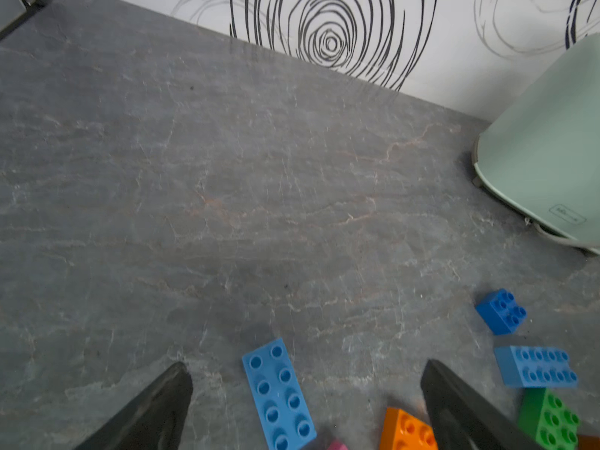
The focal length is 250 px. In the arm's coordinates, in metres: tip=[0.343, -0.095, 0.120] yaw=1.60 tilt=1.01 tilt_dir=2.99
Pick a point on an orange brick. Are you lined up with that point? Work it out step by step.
Orange brick: at (408, 433)
Going straight down, the gripper lands at: (266, 375)
Gap right in the picture ~ 0.103 m
Gap up in the picture ~ -0.034 m
Picture right, in the arm's axes = (cos(yaw), sin(yaw)) = (cos(1.60), sin(1.60)) = (-0.029, 1.000)
Picture up, in the arm's axes = (-sin(yaw), cos(yaw)) = (-1.000, -0.029)
Move = gap right * picture right + gap up * picture up = 0.103 * (-0.029, 1.000) + (-0.034) * (-1.000, -0.029) = (0.031, 0.104) m
Target = tip + move = (0.343, -0.095) + (0.031, 0.104) = (0.374, 0.009) m
Distance to move = sqrt(0.031**2 + 0.104**2) = 0.109 m
Lined up (within 0.02 m)? 0.109 >= 0.02, so no
